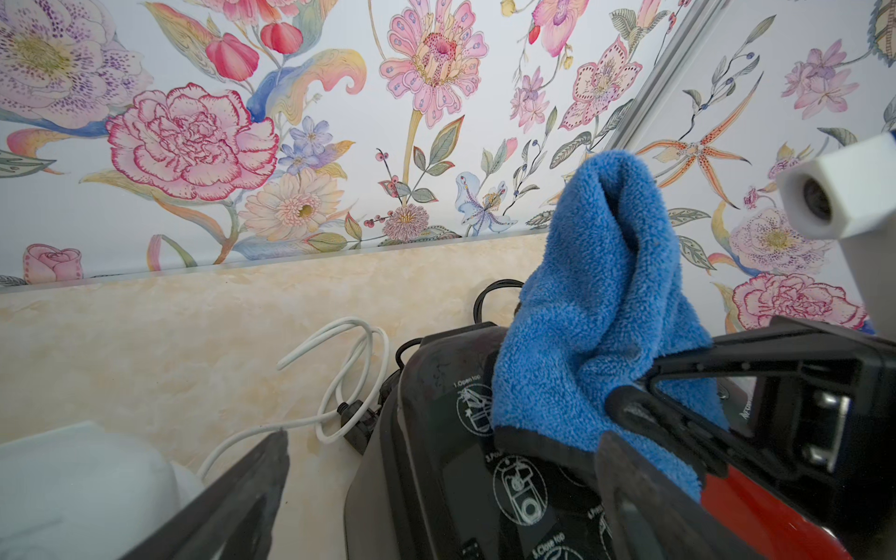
Question: Distance between end-effector fingertips and the blue terry cloth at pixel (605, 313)?
(a) 7.9 cm
(b) 5.3 cm
Answer: a

